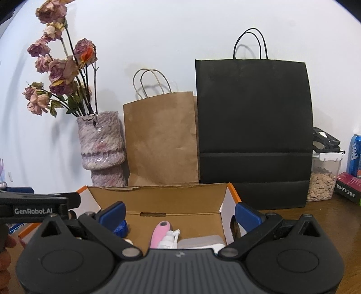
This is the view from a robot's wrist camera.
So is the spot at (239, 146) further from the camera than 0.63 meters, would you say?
no
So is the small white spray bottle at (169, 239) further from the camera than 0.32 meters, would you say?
no
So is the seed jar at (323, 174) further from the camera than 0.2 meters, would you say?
yes
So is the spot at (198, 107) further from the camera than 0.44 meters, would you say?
no
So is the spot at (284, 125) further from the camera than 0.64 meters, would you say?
no
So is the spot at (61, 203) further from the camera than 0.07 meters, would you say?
yes
